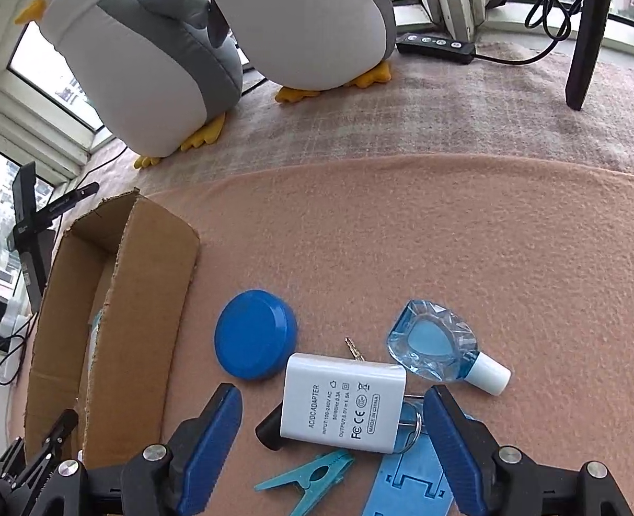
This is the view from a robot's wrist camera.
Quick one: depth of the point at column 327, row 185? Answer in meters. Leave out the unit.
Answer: 0.203
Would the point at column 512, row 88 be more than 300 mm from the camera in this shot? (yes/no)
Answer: no
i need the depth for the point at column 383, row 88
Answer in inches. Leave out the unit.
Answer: 9.0
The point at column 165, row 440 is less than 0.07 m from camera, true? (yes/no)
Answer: no
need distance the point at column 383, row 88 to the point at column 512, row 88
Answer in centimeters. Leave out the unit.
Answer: 10.0
